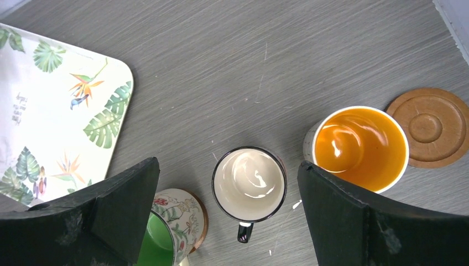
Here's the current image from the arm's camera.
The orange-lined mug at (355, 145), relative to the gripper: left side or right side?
right
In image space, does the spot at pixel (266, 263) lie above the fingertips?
No.
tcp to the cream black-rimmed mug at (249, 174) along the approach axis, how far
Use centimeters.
6.9 cm ahead.
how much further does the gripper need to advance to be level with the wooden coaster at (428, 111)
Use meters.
Around 0.150 m to go.
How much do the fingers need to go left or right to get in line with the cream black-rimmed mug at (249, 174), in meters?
For the cream black-rimmed mug at (249, 174): 0.025 m right.
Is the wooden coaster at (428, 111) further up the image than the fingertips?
Yes.
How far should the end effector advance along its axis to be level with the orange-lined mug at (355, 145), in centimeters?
Approx. 12.2 cm.
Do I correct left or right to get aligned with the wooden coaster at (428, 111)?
Looks like right.
